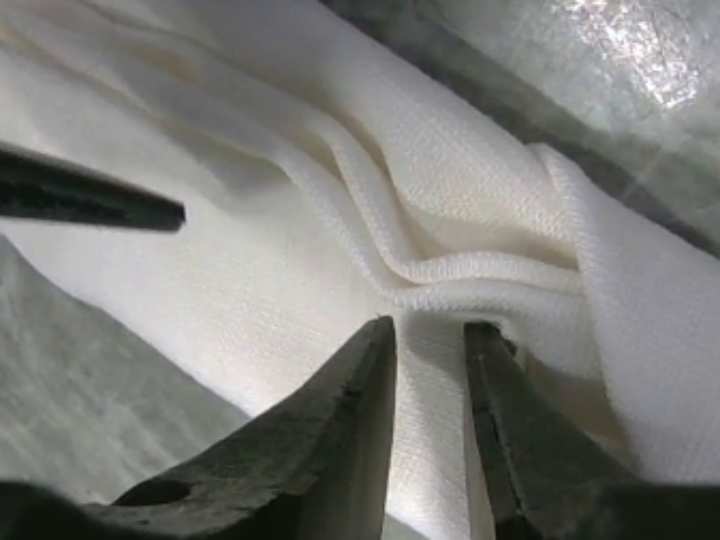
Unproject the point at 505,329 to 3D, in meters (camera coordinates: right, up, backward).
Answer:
(0.024, -0.010, -0.138)

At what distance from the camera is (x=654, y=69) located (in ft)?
0.39

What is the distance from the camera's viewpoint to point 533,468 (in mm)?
82

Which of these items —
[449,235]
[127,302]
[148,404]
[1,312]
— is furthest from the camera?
[1,312]

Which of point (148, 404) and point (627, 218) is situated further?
point (148, 404)

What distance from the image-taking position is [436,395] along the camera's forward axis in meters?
0.15

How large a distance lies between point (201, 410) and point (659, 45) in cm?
15.5

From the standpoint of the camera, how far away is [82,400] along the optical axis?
267 mm

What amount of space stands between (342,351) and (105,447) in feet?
0.54

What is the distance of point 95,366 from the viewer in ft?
0.83

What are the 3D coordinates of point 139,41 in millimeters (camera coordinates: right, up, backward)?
(-42, 44, -166)

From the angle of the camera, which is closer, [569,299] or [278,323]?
[569,299]

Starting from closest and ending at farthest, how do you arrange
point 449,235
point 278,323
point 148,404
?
point 449,235, point 278,323, point 148,404

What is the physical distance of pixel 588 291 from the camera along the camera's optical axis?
0.399ft

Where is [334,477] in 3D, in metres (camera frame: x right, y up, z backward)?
(-0.002, -0.020, -0.084)

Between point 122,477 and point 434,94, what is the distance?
0.18 m

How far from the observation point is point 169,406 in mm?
236

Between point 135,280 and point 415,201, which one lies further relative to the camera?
point 135,280

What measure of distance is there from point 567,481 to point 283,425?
1.35 inches

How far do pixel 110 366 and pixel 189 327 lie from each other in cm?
7.3

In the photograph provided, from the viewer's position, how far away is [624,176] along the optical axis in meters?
0.13

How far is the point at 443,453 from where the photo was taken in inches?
6.34
